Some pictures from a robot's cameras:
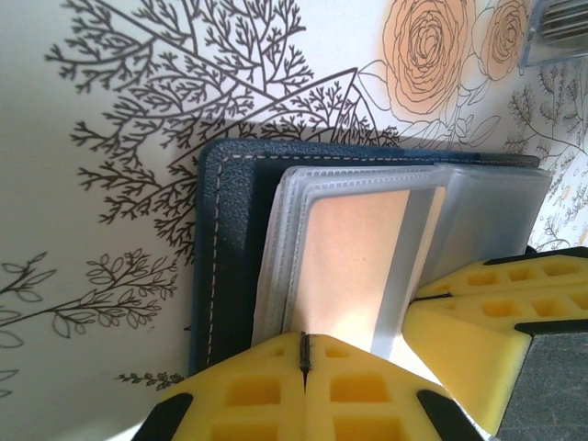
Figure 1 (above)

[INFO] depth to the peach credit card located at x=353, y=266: 9.6 cm
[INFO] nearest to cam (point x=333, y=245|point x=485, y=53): Point x=333, y=245
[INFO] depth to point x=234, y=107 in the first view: 7.1 cm
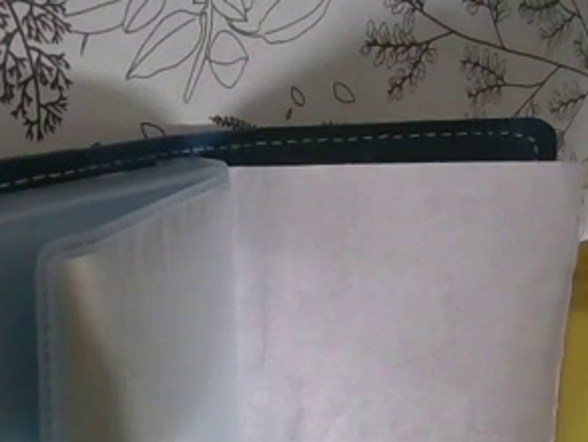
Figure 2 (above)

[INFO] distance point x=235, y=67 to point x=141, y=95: 2.1 cm
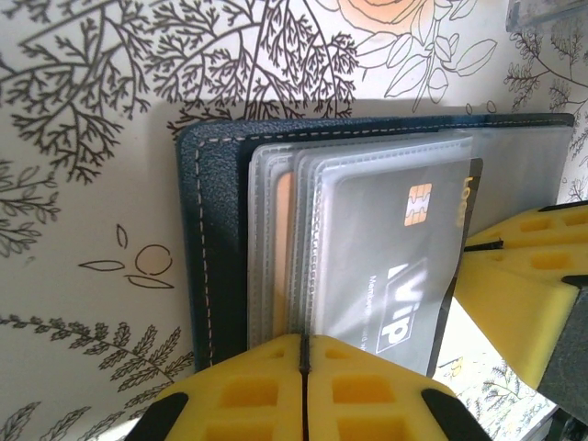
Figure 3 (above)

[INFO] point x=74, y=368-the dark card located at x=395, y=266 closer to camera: Point x=74, y=368
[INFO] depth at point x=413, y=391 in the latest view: 6.3 cm
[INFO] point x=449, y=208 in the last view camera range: 10.6 cm
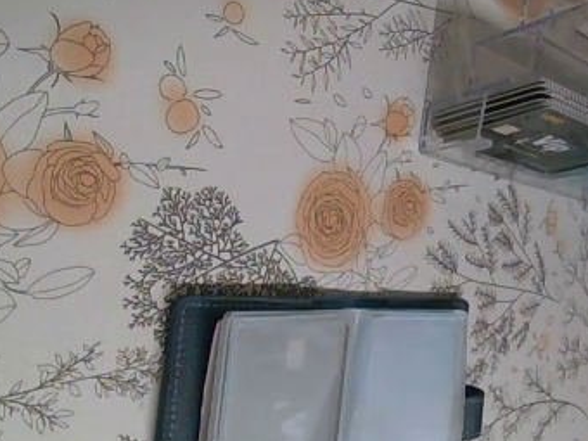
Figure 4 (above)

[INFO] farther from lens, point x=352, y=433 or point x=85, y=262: Point x=352, y=433
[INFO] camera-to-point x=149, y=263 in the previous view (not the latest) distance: 7.5 cm
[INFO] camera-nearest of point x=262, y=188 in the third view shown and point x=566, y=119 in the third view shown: Point x=262, y=188 in the third view shown
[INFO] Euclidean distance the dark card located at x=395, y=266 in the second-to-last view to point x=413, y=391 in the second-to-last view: 4.2 cm
